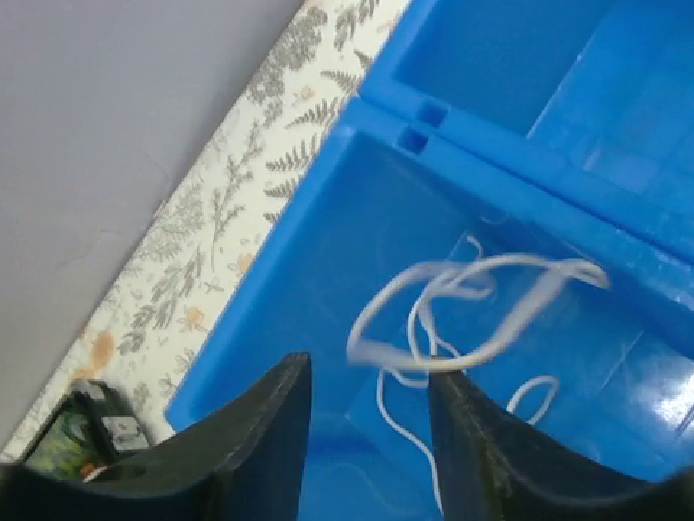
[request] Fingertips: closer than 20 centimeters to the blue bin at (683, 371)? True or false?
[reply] True
